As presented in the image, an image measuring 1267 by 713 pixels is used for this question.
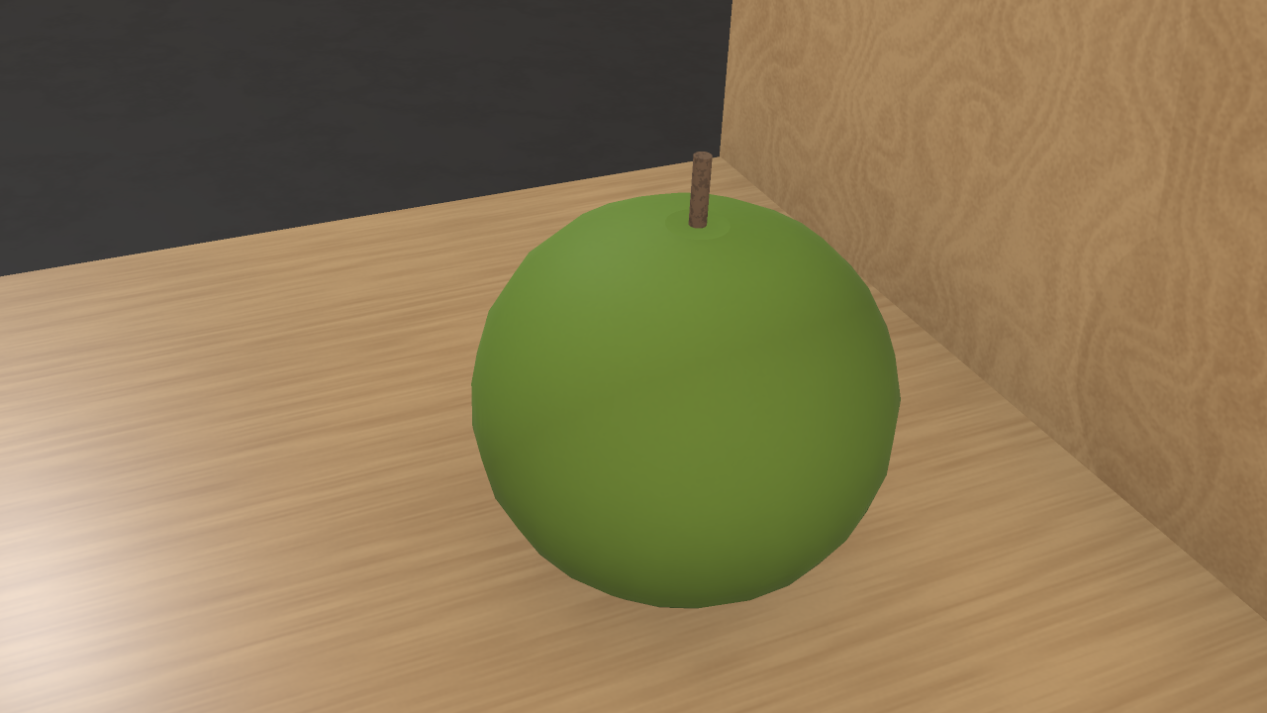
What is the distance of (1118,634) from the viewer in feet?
0.684

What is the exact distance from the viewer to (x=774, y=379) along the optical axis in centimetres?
17.6

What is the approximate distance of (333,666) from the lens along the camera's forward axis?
196 millimetres

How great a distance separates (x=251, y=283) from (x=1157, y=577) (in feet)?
0.584

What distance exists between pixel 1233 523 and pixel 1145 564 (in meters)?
0.015

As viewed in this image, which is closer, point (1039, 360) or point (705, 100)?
point (1039, 360)

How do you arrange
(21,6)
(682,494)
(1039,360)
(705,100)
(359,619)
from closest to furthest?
(682,494), (359,619), (1039,360), (705,100), (21,6)

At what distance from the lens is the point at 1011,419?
0.833ft

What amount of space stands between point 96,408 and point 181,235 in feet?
2.206

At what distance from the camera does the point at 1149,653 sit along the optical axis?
0.205 m

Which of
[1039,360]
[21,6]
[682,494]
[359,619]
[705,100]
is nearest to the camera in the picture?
[682,494]

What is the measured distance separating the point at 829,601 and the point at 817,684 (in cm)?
1.8

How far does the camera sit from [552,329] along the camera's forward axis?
18.2 cm

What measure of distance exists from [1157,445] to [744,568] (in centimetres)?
8.2

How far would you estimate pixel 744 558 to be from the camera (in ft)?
0.601

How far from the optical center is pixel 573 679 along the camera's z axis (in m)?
0.196

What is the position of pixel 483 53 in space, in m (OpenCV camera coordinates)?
(-0.125, -0.252, 1.165)

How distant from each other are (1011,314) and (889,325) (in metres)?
0.032

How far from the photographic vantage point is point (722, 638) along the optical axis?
20.4 centimetres

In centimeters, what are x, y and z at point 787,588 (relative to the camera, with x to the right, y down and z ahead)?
(2.3, 3.5, 21.4)

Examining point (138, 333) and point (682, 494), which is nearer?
point (682, 494)

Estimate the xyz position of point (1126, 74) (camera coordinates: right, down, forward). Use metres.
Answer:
(0.076, -0.043, 0.216)
